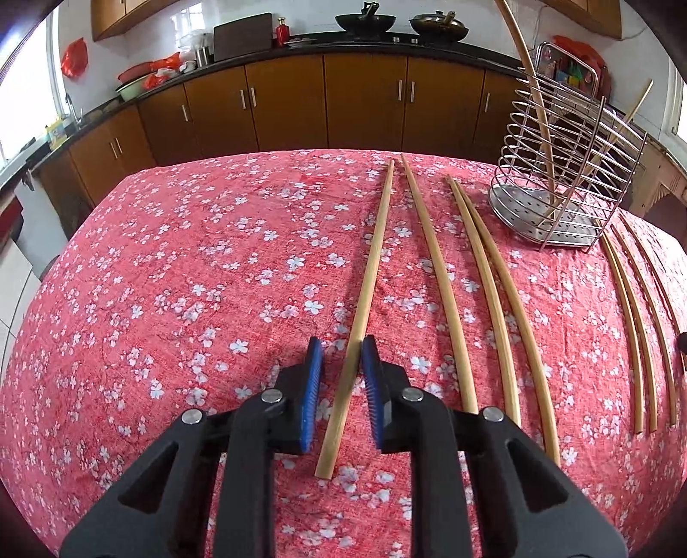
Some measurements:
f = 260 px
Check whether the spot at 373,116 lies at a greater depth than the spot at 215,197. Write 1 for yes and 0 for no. 1
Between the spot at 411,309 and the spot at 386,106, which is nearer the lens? Of the spot at 386,106 and the spot at 411,309, the one in front from the camera's view is the spot at 411,309.
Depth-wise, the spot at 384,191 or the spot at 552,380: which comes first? Between the spot at 384,191 and the spot at 552,380, the one that comes first in depth is the spot at 552,380.
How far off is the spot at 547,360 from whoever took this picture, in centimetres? The spot at 547,360 lies at roughly 11.6 cm from the camera.
